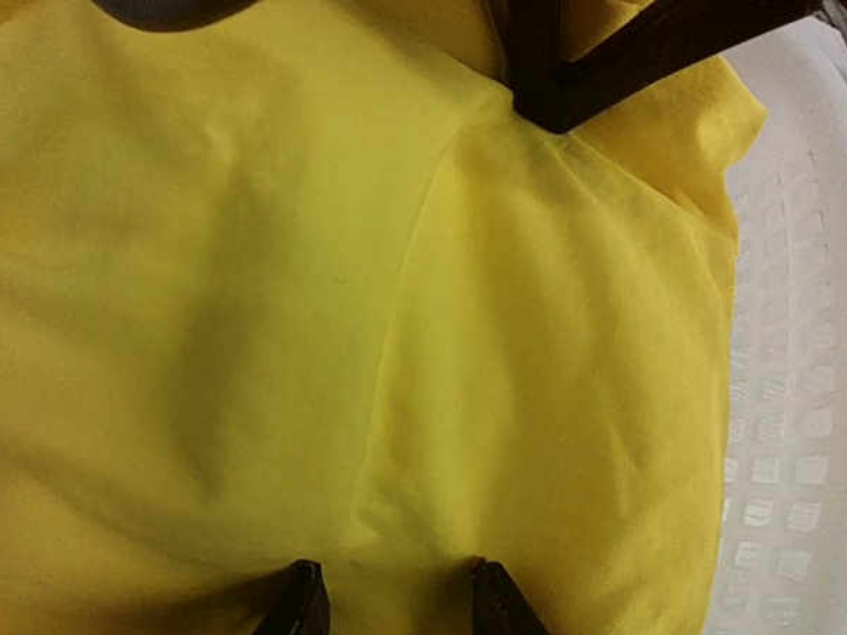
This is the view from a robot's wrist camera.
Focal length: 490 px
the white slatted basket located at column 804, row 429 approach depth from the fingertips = 6.0 centimetres
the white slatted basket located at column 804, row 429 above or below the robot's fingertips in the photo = above
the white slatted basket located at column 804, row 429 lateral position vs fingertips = 16.9 centimetres to the right
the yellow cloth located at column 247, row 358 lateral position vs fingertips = 2.7 centimetres to the left
